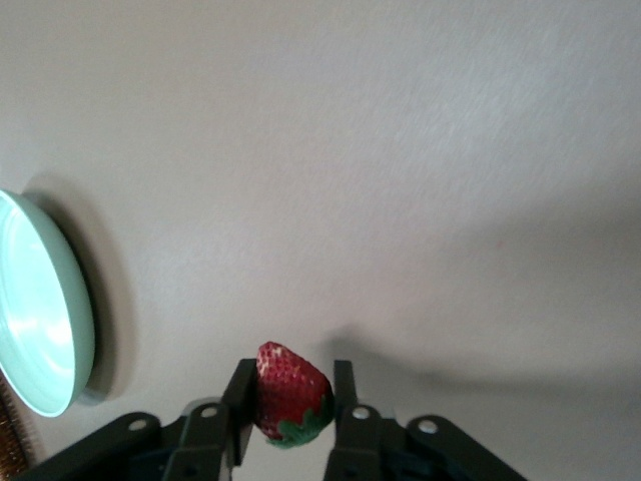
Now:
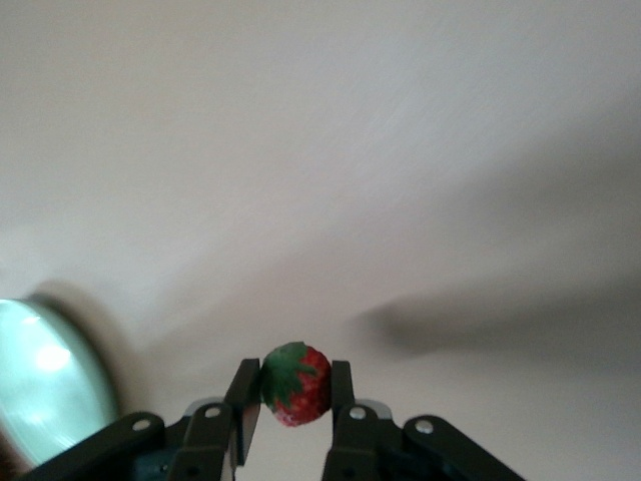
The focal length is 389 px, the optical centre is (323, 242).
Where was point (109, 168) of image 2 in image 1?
[102, 17]
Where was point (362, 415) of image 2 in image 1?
on the gripper
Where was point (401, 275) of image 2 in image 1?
[468, 102]
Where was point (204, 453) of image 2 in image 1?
on the gripper
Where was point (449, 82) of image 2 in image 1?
out of view
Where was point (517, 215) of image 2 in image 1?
out of view
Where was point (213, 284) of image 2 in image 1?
[208, 154]
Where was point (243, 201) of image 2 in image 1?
[254, 28]
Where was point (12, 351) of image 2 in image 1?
out of view
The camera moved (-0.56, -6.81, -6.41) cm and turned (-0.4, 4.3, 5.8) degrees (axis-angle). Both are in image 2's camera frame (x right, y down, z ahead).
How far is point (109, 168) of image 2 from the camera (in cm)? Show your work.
Match in image 1: (102, 17)
Lens distortion: small
With the camera's turn undone = (102, 17) rotated by (0.4, -4.3, -5.8) degrees = (37, 28)
Shift in y = 28 − 168 = -140 px
Pixels from centre = 28 − 242 = -214 px
Depth = (focal length × move down − pixels from centre × move ahead) ÷ shift = (389 × (-6.81) − (-214) × (-6.41)) ÷ (-140) = (-2649.09 − 1371.74) ÷ (-140) = -4020.83 ÷ (-140) = 28.7 cm
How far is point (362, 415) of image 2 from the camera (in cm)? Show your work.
Match in image 1: it moves with the camera, so can't triangulate
Depth by eye ≈ 11.5 cm
